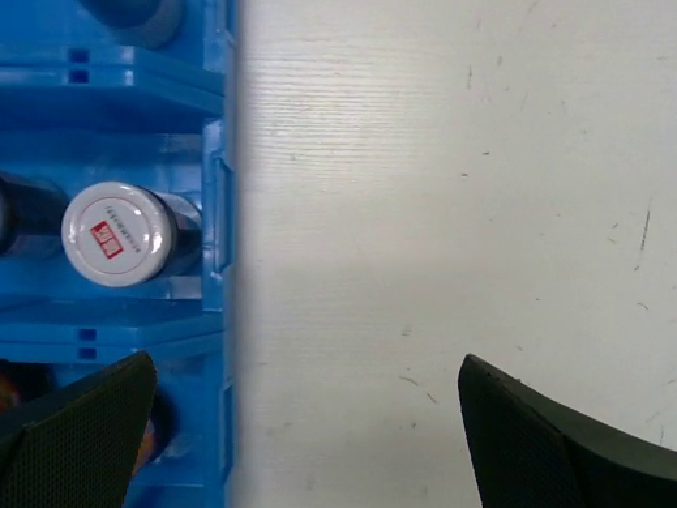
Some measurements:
Is the blue three-compartment bin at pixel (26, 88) leftward or rightward of the gripper?
=> left
Is the cylinder at pixel (127, 235) leftward or rightward of the gripper?
=> left
How far does the hand need to go straight ahead to be even with the cylinder at pixel (127, 235), in centimetres?
=> 13.6
